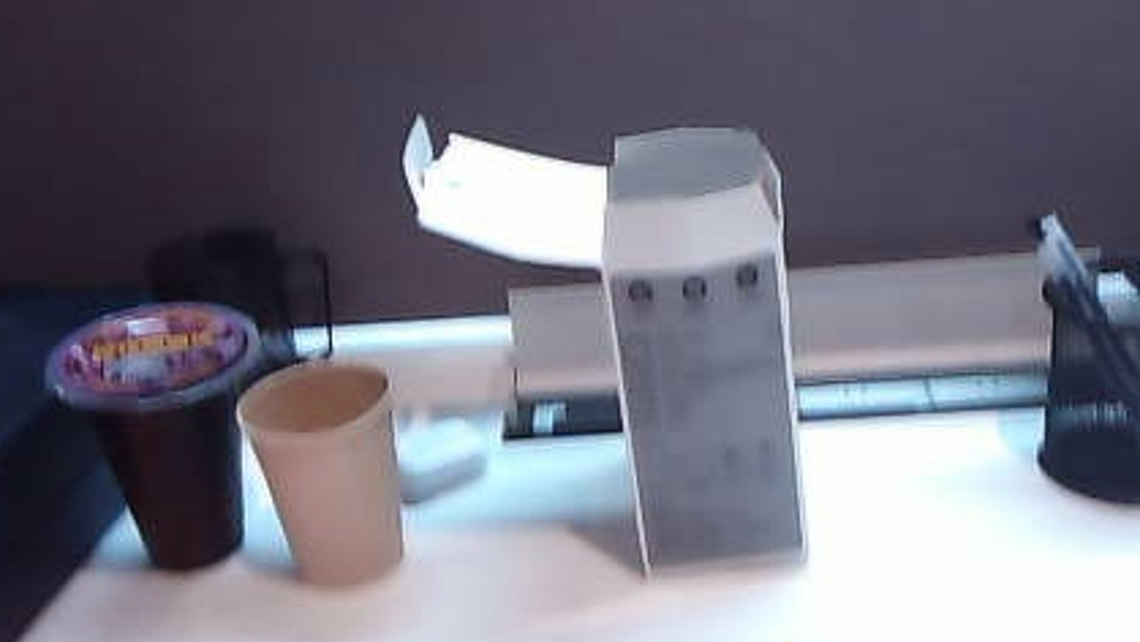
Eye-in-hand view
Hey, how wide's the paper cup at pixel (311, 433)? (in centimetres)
5.9

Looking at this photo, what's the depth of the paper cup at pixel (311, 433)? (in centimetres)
62.4

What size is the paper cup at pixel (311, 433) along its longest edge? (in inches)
4.4

